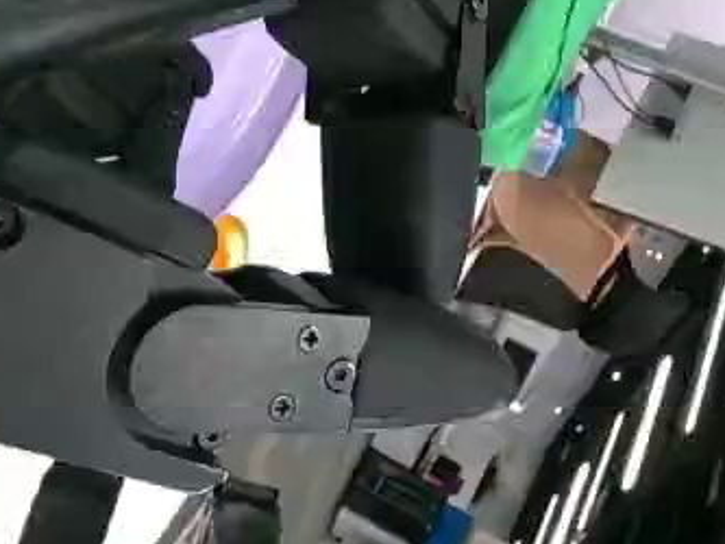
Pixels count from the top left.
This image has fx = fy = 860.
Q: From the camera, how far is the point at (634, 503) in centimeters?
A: 566 centimeters
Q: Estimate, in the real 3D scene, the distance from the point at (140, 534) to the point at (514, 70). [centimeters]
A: 59 centimeters
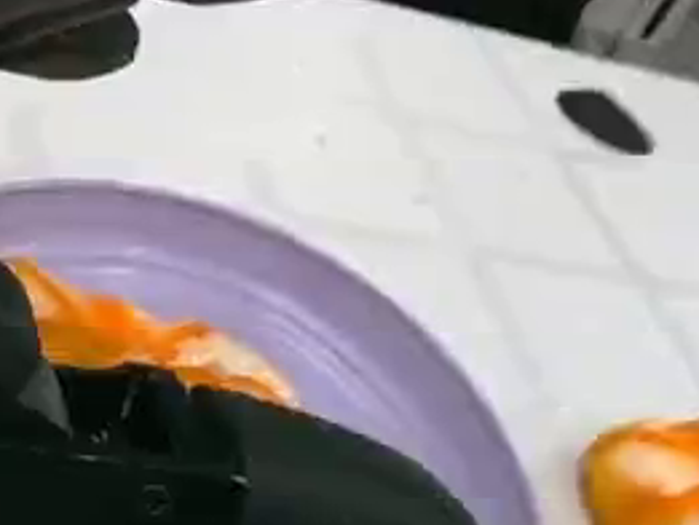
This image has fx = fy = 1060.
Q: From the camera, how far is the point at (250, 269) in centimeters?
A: 34 centimeters
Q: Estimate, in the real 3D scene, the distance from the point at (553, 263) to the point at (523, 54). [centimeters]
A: 21 centimeters
